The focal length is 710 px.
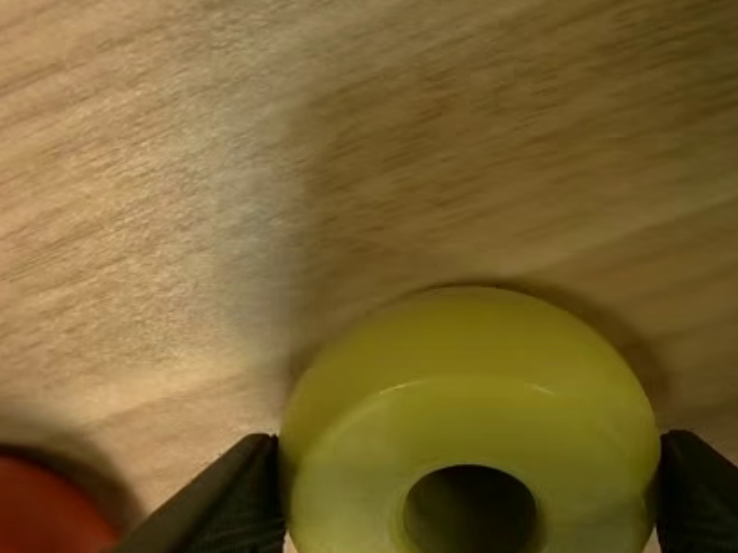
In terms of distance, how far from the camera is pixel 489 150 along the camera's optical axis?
8.4 centimetres

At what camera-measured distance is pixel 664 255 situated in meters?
0.087

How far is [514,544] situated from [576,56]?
60 millimetres

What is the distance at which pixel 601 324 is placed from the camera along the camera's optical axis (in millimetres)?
93

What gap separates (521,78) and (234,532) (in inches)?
2.34

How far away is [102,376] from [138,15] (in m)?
0.052

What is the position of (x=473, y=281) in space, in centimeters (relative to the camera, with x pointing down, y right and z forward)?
(0.1, 1.4, 9.3)

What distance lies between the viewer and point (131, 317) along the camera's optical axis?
103mm

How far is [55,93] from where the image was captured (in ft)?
0.292

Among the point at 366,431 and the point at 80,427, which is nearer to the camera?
the point at 366,431

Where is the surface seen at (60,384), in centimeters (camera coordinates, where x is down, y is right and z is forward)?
(1.5, -4.4, 11.0)

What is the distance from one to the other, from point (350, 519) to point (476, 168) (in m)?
0.044

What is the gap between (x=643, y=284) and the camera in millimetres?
90

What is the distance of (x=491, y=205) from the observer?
88 mm

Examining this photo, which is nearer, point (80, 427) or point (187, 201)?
point (187, 201)

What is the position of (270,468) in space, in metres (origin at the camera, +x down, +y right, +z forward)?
(0.023, -0.012, 0.090)

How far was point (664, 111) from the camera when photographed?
0.079m

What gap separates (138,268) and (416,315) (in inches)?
1.53

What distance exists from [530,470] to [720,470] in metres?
0.020

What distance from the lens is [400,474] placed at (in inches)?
3.21
